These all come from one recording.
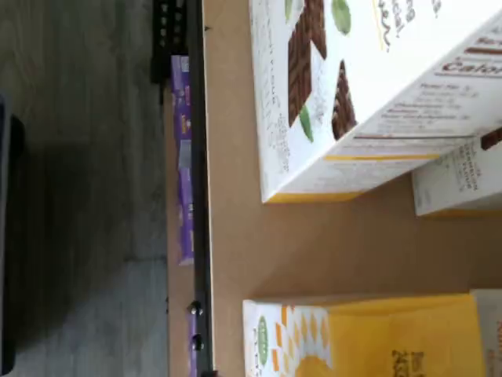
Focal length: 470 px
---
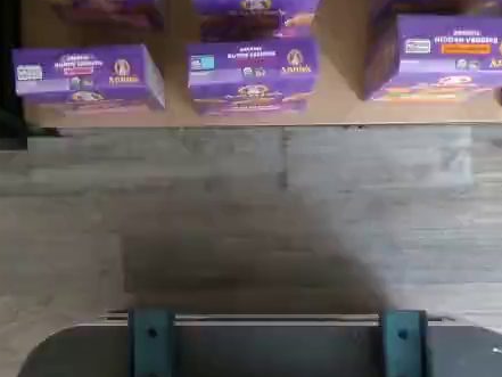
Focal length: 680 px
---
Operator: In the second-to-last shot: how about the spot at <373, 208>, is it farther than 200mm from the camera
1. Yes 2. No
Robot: 1
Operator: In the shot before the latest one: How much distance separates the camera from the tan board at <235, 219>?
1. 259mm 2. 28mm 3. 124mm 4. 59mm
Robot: 1
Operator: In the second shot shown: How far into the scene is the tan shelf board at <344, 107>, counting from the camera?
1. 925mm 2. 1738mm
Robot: 1
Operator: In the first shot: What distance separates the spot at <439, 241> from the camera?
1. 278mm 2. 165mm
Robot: 1
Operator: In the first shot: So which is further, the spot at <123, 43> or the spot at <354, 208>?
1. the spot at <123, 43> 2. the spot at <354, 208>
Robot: 1
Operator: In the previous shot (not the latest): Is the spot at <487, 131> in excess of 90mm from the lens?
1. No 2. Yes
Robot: 2
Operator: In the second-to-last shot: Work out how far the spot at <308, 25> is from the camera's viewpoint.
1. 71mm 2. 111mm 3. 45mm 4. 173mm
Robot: 4
